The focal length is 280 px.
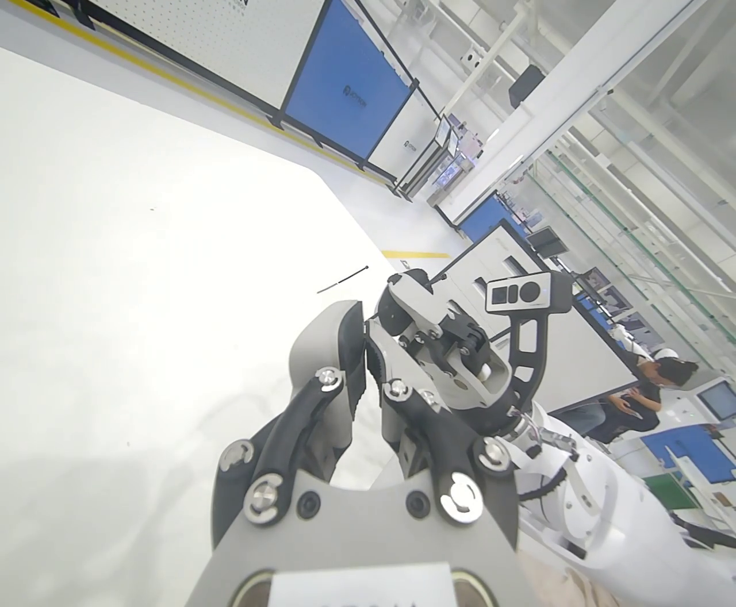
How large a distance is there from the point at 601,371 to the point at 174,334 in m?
1.091

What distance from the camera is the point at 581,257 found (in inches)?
157.09

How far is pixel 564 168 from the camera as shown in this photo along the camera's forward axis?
3785 millimetres

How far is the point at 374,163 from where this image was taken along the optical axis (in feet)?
10.277

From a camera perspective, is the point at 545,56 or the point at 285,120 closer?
the point at 285,120

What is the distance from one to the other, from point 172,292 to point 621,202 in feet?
17.686

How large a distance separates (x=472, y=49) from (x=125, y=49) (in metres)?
4.241

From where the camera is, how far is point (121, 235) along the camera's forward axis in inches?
9.17

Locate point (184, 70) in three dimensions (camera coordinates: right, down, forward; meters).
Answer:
(-1.121, -1.559, 1.572)

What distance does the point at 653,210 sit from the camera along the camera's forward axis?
3467 millimetres

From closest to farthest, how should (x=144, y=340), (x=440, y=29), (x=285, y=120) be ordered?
(x=144, y=340), (x=285, y=120), (x=440, y=29)

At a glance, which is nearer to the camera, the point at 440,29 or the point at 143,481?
the point at 143,481

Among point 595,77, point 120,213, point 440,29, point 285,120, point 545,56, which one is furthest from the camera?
point 440,29

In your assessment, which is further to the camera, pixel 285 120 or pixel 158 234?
pixel 285 120

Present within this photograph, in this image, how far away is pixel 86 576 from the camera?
11.9 cm

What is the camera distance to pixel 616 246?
3764mm

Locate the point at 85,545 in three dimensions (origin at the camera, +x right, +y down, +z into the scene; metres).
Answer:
(-0.145, 0.117, 0.126)

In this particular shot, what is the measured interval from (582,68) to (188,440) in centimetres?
410.9

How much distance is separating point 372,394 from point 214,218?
0.966 ft

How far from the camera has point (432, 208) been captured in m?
4.196

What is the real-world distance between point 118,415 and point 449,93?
5.275m

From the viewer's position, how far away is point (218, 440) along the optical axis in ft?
0.632

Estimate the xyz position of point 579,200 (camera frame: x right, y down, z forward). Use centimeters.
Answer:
(323.2, -180.5, 382.4)
